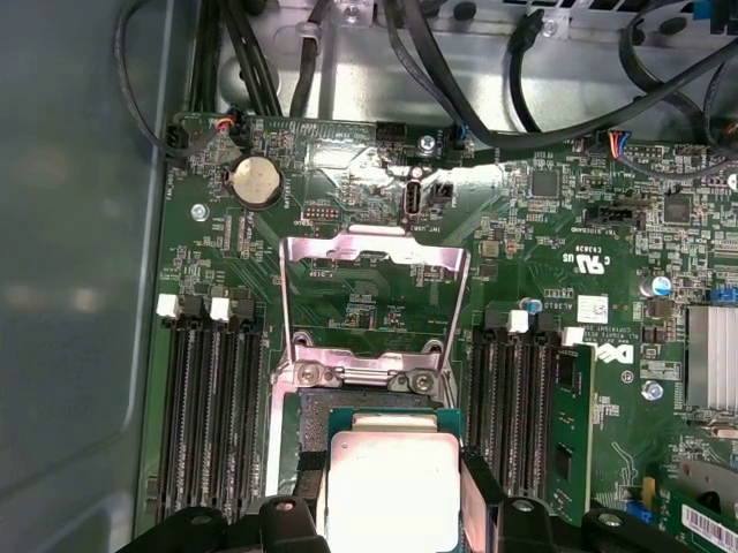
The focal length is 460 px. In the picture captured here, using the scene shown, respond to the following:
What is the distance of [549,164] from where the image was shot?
0.646ft

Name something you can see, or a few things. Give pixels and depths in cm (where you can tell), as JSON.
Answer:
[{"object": "window", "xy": [375, 239]}, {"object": "green motherboard", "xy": [543, 241], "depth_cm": 19.5}]

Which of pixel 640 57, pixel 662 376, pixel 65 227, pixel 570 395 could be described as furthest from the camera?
pixel 640 57

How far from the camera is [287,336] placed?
183 mm

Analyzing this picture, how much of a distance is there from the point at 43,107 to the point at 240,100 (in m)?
0.102

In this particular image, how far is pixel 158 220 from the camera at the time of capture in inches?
7.57

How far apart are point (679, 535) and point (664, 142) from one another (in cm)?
15.8

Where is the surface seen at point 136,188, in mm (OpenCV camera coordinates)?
(-89, -36, 177)

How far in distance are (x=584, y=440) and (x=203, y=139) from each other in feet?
0.590

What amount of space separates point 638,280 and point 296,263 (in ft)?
0.477

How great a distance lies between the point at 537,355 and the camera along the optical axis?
0.608 ft

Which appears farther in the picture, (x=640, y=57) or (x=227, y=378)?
(x=640, y=57)

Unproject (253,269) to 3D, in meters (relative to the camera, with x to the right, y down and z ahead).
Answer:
(-0.048, -0.005, 0.192)

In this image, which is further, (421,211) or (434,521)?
(421,211)

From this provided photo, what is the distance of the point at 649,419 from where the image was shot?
0.190 m

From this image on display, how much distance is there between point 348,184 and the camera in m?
0.195

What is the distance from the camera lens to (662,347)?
19.2 cm

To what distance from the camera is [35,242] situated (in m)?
0.124
